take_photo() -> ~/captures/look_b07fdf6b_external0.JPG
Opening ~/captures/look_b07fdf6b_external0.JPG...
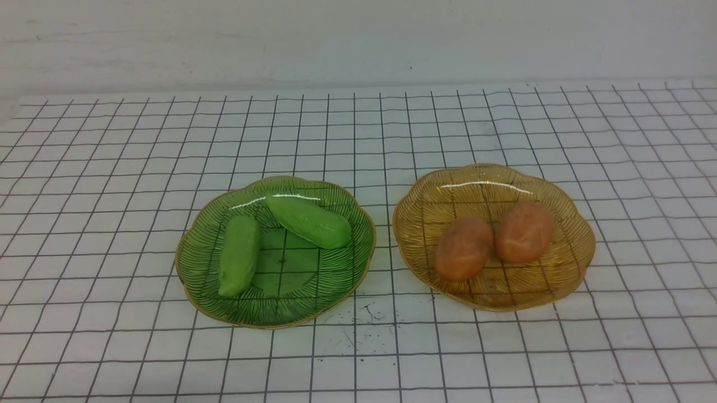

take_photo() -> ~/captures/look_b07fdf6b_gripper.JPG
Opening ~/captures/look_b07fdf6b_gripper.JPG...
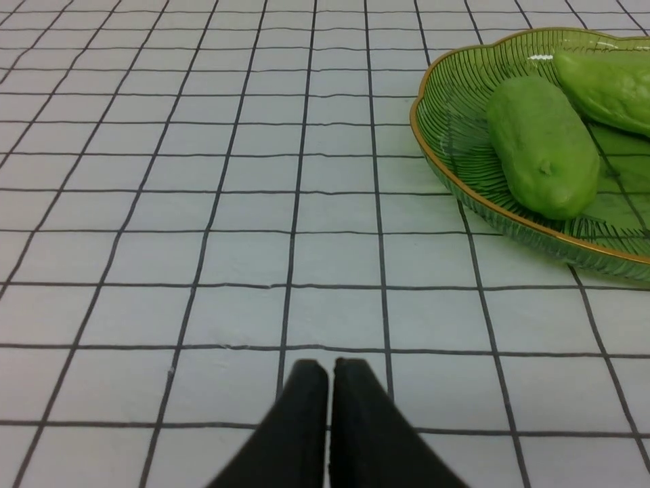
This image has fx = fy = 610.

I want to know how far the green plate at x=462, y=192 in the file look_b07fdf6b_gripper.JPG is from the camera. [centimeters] 30.8
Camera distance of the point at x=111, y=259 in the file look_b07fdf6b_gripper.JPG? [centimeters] 32.0
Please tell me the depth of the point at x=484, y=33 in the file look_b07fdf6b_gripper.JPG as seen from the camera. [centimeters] 53.5
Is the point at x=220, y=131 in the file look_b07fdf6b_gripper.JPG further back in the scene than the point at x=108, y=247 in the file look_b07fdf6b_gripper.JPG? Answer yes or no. yes
